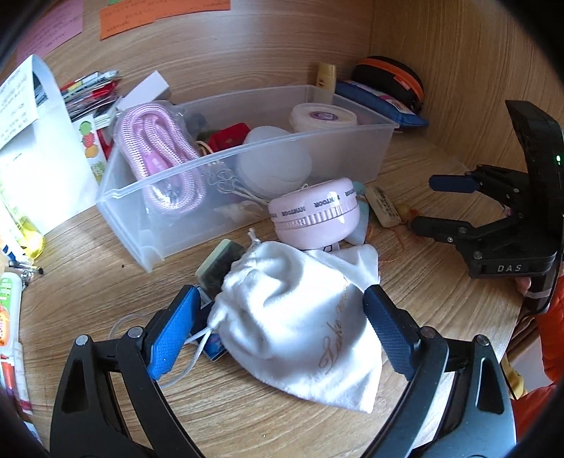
In this image, the depth of the surface at (177, 141) is roughly 17.9 centimeters.
In this image, the depth of the pink round case at (316, 217) is roughly 12.4 centimeters.
Comparing the wooden desk at (106, 275) and the white drawstring pouch at (300, 328), the smaller distance from the camera belongs to the white drawstring pouch.
The distance between the camera and the surface at (138, 177) comes out to 13.9 centimeters.
Between the white drawstring pouch at (300, 328) and the wooden desk at (106, 275), the distance is 17.2 centimeters.
Taking depth into account, the pink round case at (316, 217) and the surface at (404, 341) are 8.2 centimeters apart.
Checking the surface at (139, 123) against the surface at (400, 341), the one with less depth is the surface at (400, 341).
